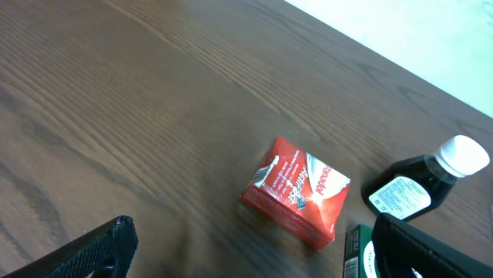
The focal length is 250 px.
What's the lateral misalignment of the green box at <356, 251> relative to the jaws? Measure in inches.
=> 3.7 inches right
what sideways move puts the gripper in line with the red box at <296, 190>? Measure in inches.
=> 1.7 inches right
Am I, at my fingertips, closer than 10 inches to the white cap at <463, 156>? Answer yes or no.
=> yes
Teleop check — nudging the hand 2 inches forward, would it still be short of the red box at <296, 190>? Answer yes or no.
=> yes
Should the arm shift up or down, in the image from its camera, to be aimed at the green box at <356, 251>?
=> down
